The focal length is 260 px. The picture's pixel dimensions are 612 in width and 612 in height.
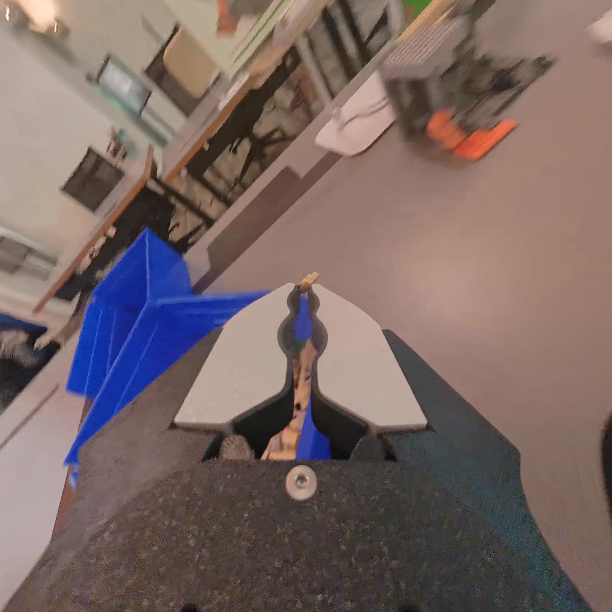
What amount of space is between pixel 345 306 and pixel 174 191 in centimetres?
206.0

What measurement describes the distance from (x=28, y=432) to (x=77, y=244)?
181.8 centimetres

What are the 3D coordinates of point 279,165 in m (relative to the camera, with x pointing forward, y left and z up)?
(0.557, 0.058, 0.305)

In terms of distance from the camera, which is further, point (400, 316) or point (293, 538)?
point (400, 316)

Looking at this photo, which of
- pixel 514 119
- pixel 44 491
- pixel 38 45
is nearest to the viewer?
pixel 514 119

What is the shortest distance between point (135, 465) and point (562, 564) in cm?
21.7

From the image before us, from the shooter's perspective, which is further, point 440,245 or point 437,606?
point 440,245

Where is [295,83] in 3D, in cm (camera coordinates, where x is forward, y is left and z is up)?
(213.2, 8.3, 184.8)

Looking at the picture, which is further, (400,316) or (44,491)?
(44,491)

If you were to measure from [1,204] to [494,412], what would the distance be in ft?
17.759

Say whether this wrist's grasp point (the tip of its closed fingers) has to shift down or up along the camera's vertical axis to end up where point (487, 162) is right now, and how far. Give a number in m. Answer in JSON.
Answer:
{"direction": "up", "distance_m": 0.140}

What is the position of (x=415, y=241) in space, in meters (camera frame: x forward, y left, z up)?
(0.276, -0.117, 0.070)

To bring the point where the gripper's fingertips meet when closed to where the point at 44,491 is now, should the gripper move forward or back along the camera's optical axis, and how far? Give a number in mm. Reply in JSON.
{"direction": "forward", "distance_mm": 239}

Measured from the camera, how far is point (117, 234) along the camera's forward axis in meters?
1.604

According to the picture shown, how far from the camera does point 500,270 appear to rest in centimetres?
21.5

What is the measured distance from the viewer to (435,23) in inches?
10.76

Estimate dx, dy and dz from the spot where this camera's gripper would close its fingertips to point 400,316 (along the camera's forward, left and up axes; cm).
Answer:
(10.5, -9.3, -1.9)

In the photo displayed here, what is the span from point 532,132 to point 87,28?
5.084 m

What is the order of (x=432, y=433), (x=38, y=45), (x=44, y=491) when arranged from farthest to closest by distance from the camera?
(x=38, y=45), (x=44, y=491), (x=432, y=433)

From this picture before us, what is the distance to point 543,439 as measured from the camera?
15.9 centimetres

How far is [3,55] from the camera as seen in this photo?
281.8 cm

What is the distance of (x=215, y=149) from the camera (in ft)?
5.321

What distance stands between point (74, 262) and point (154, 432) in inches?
81.53

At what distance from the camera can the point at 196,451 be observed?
0.057 m

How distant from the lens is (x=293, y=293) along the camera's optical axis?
0.381ft

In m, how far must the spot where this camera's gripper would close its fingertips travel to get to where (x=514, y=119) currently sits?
0.315

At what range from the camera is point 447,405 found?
0.225 feet
